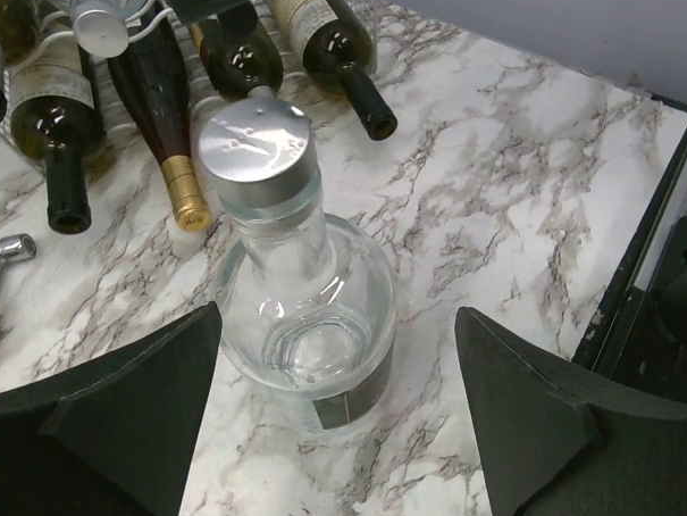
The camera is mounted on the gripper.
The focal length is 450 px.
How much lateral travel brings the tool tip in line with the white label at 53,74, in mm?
Left 265 mm
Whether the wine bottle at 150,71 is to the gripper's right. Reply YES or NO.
NO
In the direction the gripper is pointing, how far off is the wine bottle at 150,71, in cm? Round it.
33 cm
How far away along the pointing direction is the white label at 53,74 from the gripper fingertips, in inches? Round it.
12 in
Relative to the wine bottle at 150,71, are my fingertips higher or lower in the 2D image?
Lower
